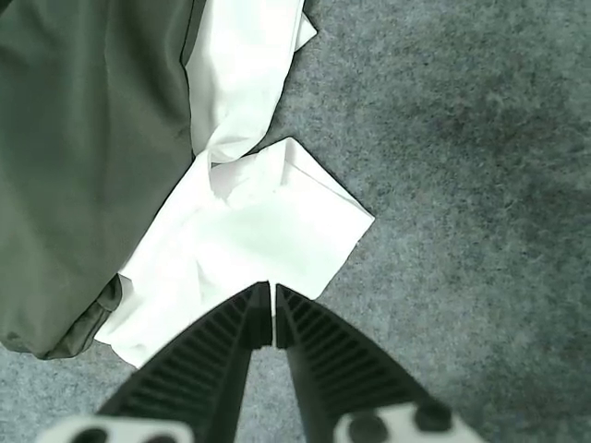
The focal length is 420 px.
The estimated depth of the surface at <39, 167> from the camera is 20.9 cm.
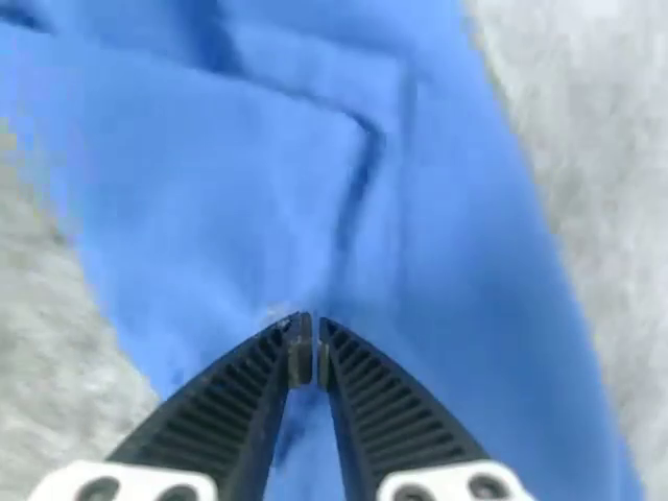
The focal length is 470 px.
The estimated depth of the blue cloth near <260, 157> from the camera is 13.2 cm.
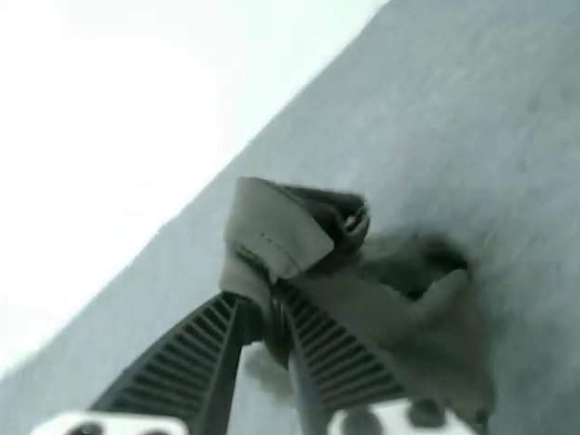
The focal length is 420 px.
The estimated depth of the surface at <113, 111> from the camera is 44.4 cm.
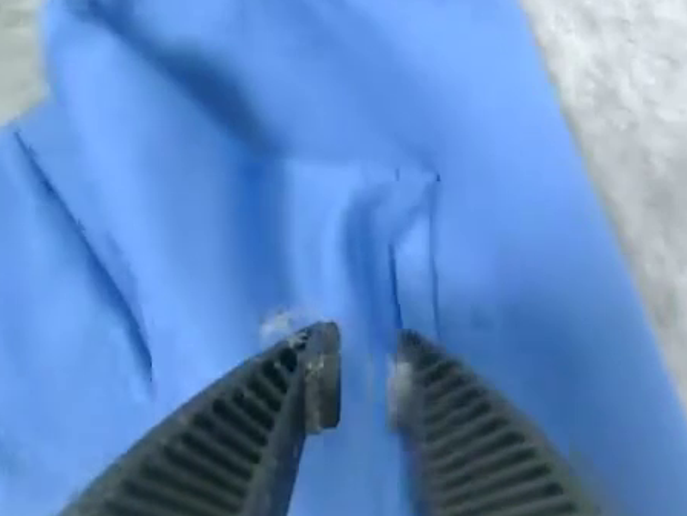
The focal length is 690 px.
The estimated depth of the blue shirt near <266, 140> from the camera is 15.4 cm.
